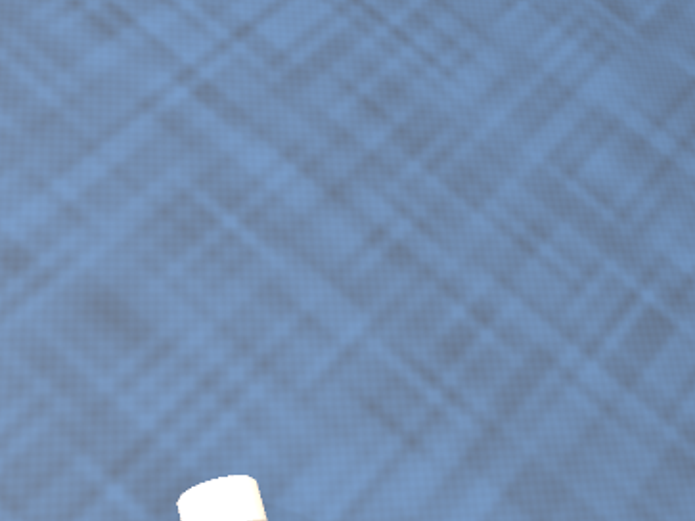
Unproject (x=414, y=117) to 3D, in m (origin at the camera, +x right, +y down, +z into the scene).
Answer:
(0.013, -0.028, 0.199)

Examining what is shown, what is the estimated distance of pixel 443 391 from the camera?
17.3 cm

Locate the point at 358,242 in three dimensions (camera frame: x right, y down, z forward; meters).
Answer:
(0.002, -0.003, 0.184)

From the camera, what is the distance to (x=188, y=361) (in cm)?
16.7

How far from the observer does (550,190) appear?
0.197m

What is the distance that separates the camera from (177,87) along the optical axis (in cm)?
19.2

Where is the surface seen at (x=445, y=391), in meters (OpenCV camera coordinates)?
(0.017, 0.023, 0.173)

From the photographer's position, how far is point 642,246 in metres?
0.195

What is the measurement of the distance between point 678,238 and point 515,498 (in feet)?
0.220

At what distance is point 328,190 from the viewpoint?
0.188 m

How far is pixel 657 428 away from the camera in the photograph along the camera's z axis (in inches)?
6.97

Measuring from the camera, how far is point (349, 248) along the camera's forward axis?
7.20 inches

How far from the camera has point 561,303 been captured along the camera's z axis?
186 mm
